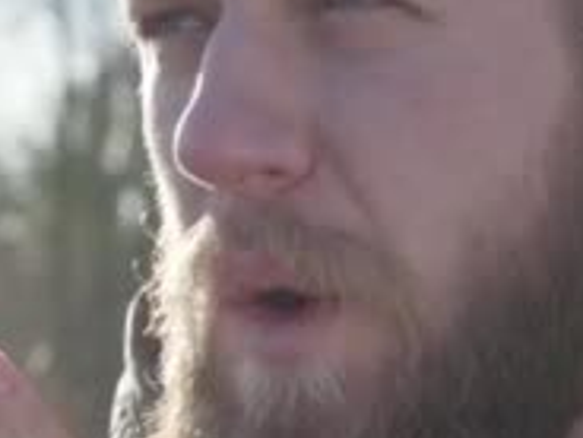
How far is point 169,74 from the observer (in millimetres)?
2759

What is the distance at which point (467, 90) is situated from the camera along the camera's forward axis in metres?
2.66

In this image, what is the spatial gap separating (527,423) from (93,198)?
11.1 m

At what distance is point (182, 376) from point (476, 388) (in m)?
0.25

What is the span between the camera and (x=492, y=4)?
2700mm

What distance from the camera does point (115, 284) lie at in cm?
1441

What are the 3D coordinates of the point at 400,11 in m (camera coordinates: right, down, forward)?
(0.10, -0.18, 2.67)

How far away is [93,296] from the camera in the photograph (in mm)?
13809

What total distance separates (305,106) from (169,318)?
226 mm

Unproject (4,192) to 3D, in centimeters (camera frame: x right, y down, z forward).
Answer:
(-121, -11, 1297)

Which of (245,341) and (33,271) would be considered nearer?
(245,341)

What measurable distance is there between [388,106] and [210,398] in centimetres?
29

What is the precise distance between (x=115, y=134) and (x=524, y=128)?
10.7 meters

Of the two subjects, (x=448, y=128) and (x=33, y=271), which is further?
(x=33, y=271)

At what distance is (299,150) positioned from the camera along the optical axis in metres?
2.58

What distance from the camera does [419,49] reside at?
8.70 ft

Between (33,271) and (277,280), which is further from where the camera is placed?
(33,271)

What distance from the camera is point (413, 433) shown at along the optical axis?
102 inches

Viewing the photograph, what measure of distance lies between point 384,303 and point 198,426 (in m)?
0.20

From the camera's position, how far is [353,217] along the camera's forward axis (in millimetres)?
2577

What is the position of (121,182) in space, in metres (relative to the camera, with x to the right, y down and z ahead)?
(-0.72, -0.15, 13.08)
